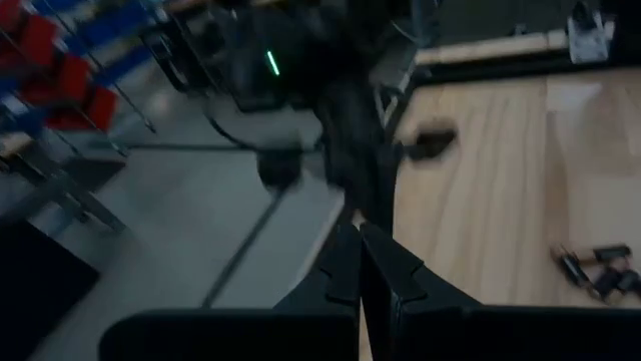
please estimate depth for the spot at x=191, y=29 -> Around 3.43 metres.
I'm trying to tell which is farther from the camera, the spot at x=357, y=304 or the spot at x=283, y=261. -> The spot at x=283, y=261.
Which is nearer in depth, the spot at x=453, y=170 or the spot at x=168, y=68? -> The spot at x=453, y=170.
